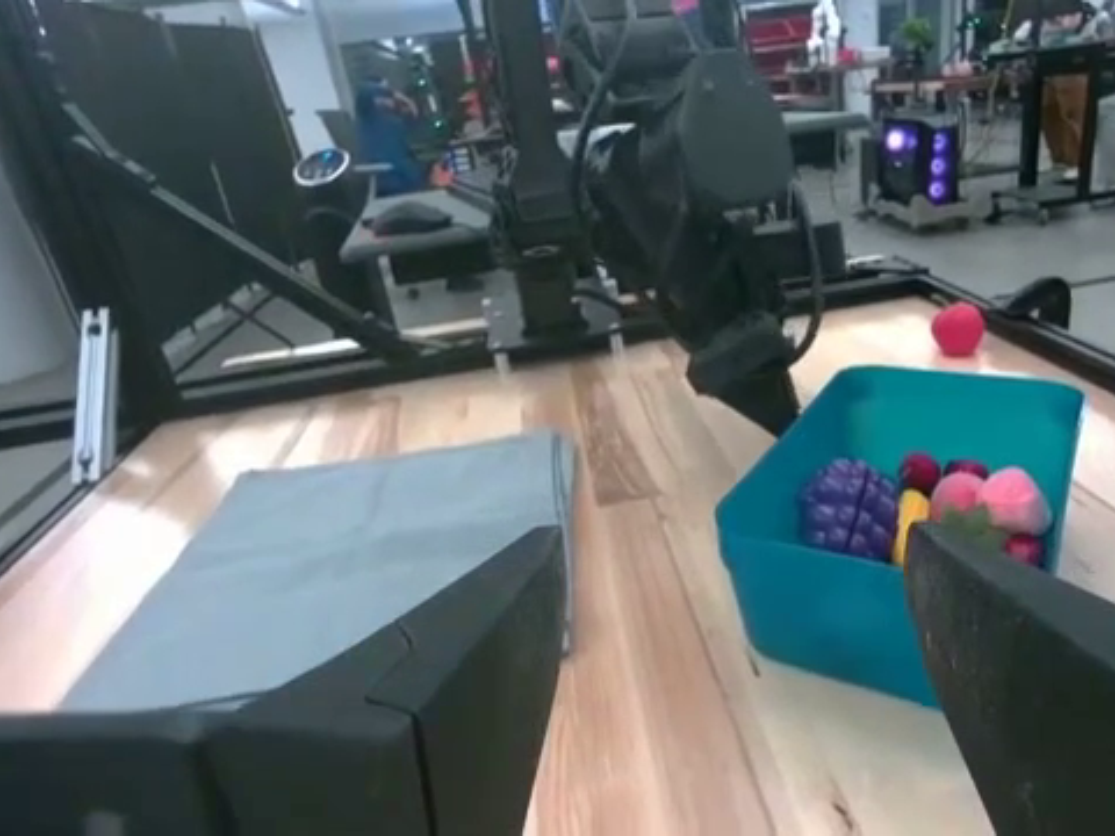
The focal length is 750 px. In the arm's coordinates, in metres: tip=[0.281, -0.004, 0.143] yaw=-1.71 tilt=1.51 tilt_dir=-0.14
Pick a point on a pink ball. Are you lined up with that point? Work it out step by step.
Pink ball: pixel (1016, 502)
Where the gripper would land if lowered straight down: below the picture
Error right in the picture ~ 0.141 m
Error up in the picture ~ 0.203 m
Picture right, in the arm's axes = (cos(yaw), sin(yaw)) = (cos(-1.71), sin(-1.71)) = (-0.139, -0.990)
Picture up, in the arm's axes = (-sin(yaw), cos(yaw)) = (0.990, -0.139)
Move = error right * picture right + error up * picture up = 0.141 * (-0.139, -0.990) + 0.203 * (0.990, -0.139) = (0.181, -0.168) m
Target = tip + move = (0.281, -0.004) + (0.181, -0.168) = (0.462, -0.172) m
Distance to move = sqrt(0.181**2 + (-0.168)**2) = 0.247 m
Lined up (within 0.02 m)? 0.247 >= 0.02, so no
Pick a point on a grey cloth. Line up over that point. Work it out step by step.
Grey cloth: pixel (328, 544)
Where the gripper would land if lowered straight down: below the picture
Error right in the picture ~ -0.219 m
Error up in the picture ~ 0.278 m
Picture right, in the arm's axes = (cos(yaw), sin(yaw)) = (cos(-1.71), sin(-1.71)) = (-0.139, -0.990)
Picture up, in the arm's axes = (-sin(yaw), cos(yaw)) = (0.990, -0.139)
Move = error right * picture right + error up * picture up = -0.219 * (-0.139, -0.990) + 0.278 * (0.990, -0.139) = (0.306, 0.178) m
Target = tip + move = (0.281, -0.004) + (0.306, 0.178) = (0.587, 0.174) m
Distance to move = sqrt(0.306**2 + 0.178**2) = 0.354 m
Lined up before the move (within 0.02 m)? 0.354 >= 0.02, so no
